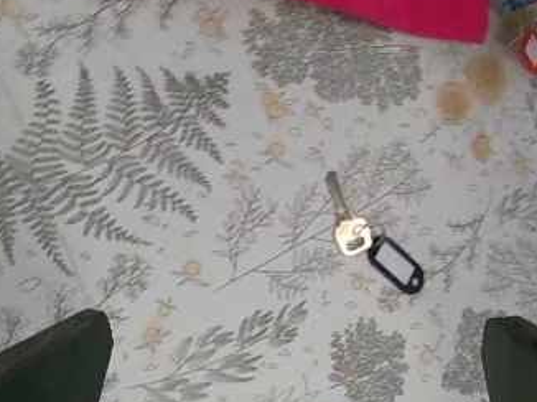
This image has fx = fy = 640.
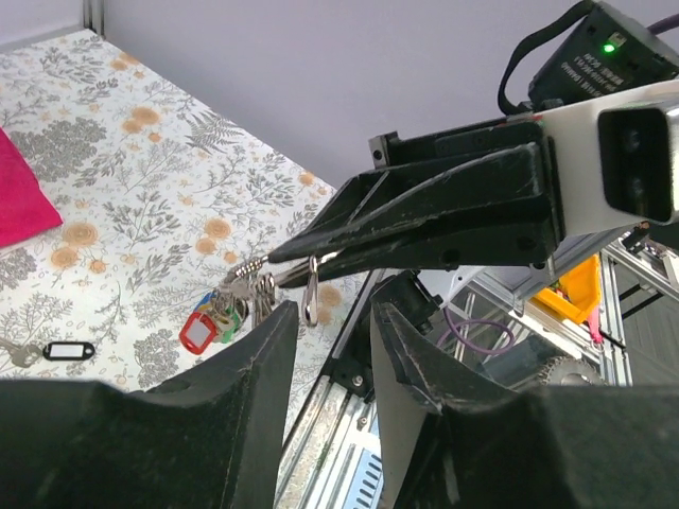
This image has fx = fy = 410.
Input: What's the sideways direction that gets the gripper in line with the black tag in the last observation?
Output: left
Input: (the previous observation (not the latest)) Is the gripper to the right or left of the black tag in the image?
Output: left
